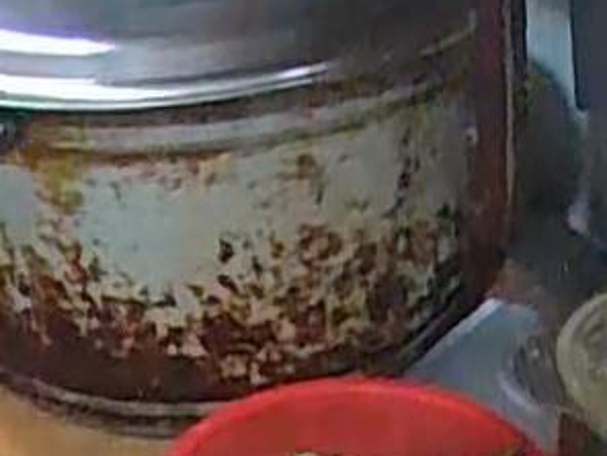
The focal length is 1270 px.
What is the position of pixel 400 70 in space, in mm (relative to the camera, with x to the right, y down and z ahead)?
(52, -85, 708)

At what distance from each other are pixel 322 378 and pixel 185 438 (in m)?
0.089

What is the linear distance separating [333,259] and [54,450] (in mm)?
230

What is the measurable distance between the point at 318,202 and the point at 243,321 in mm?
83

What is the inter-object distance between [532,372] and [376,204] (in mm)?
144

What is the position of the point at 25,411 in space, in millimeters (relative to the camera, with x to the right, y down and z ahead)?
(-184, 122, 824)

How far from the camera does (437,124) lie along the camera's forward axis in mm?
760

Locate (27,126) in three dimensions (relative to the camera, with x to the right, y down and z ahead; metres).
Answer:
(-0.153, -0.056, 0.697)

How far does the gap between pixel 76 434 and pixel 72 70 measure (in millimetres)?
246

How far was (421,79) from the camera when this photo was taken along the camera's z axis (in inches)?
28.57

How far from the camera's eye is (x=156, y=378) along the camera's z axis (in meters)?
0.766

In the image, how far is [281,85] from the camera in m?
0.682

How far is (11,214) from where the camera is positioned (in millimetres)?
749

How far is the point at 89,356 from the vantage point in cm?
77.6

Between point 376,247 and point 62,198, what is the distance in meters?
0.188

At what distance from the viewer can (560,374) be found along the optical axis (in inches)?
26.04

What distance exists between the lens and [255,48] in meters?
0.678

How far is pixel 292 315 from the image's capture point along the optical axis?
751 mm
